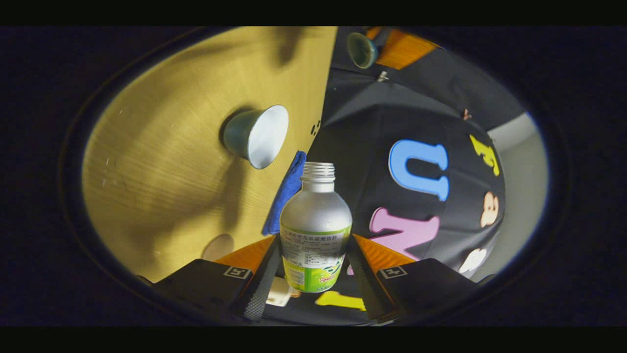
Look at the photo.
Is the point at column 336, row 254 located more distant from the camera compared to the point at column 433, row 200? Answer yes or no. no
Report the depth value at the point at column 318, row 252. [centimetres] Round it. roughly 11 centimeters
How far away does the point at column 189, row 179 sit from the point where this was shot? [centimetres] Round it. roughly 11 centimeters
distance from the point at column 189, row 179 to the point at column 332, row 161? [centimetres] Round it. roughly 57 centimeters
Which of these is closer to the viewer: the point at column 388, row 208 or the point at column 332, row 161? the point at column 388, row 208
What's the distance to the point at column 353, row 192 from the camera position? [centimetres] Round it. roughly 56 centimeters
